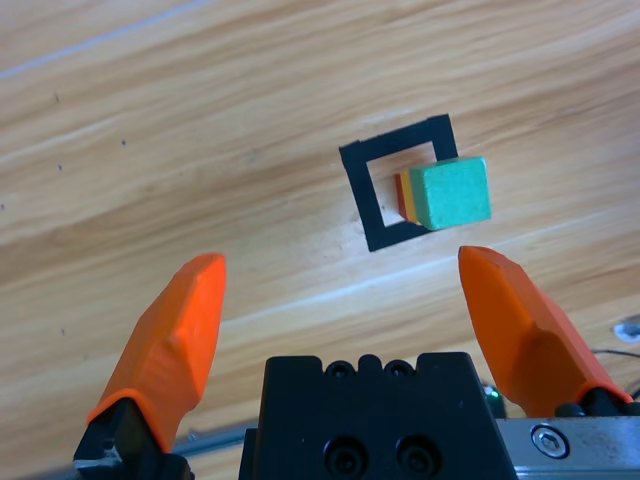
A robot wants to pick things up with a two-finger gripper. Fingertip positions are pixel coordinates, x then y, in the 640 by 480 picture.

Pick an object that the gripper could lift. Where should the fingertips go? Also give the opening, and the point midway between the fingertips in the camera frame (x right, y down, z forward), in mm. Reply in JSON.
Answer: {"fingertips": [[397, 210], [491, 175]], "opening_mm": 74, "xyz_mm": [93, -37, 292]}

